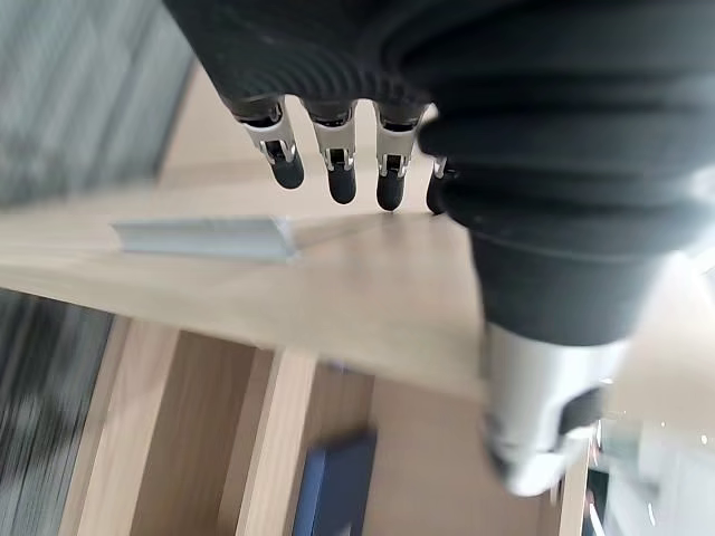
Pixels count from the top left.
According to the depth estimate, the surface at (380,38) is 6.4 cm from the camera.
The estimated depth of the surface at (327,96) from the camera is 8.8 cm.
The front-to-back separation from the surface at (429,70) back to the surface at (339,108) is 6.1 cm.
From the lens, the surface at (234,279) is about 14.8 cm away.
